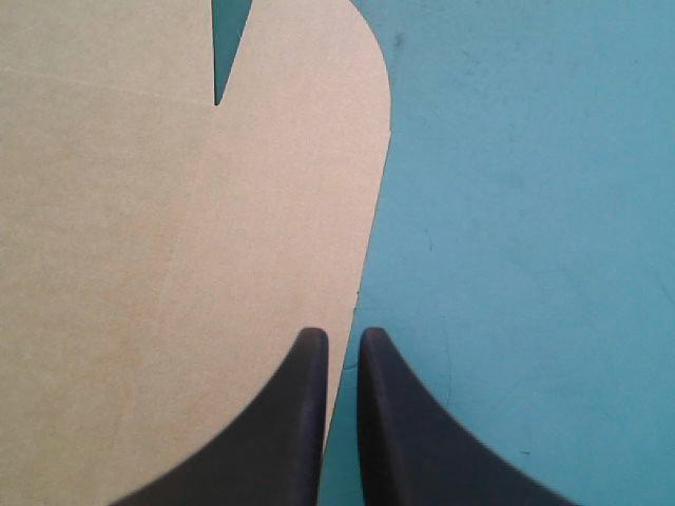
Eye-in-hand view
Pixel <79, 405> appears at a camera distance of 10.3 inches.
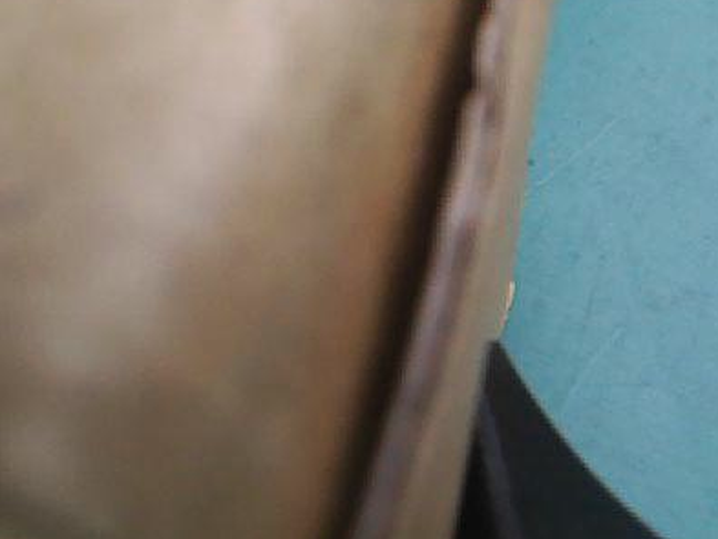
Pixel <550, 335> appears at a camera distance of 8.6 inches.
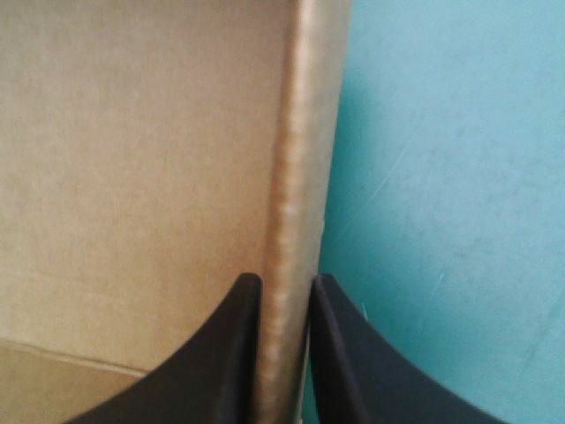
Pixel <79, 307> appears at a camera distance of 7.9 inches.
